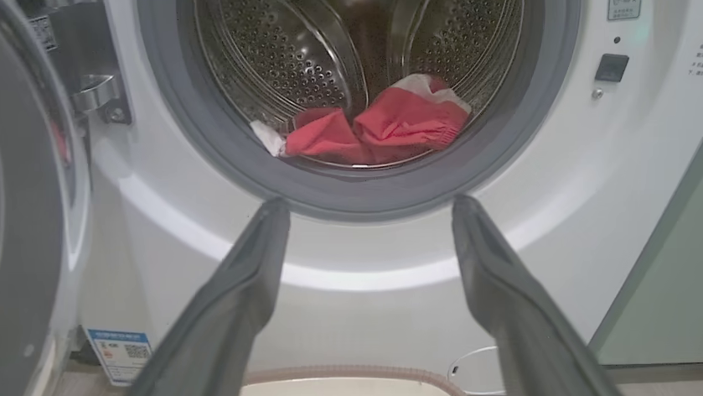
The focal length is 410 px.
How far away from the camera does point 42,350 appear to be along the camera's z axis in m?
0.214

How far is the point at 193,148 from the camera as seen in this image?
1.282 feet

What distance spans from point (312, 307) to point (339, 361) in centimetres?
10.7

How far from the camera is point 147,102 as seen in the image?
36.7cm

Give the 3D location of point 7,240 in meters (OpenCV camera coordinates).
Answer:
(-0.196, 0.024, 0.244)

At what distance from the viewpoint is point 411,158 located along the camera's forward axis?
44.8 centimetres

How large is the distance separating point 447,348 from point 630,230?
25.8cm

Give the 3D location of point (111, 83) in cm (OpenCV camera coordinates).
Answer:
(-19.8, -9.5, 35.0)

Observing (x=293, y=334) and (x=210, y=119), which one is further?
(x=293, y=334)

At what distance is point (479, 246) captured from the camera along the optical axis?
0.085 metres

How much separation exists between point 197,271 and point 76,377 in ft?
1.203

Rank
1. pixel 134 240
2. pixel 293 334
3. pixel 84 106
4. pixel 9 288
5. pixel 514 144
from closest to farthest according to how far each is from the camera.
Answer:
pixel 9 288, pixel 84 106, pixel 514 144, pixel 134 240, pixel 293 334

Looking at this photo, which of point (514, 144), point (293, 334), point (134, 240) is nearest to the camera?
point (514, 144)

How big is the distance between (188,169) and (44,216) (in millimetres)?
187

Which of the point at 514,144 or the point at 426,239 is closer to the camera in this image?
the point at 514,144

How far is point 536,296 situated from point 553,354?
0.039 feet

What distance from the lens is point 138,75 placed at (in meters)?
0.353

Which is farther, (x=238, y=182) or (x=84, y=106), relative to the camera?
(x=238, y=182)

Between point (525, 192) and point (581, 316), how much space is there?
0.200m

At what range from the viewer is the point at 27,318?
0.230m

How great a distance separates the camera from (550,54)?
32.6cm

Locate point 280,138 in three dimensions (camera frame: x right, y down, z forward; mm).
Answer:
(-76, -66, 455)

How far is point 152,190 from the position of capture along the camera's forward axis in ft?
1.364
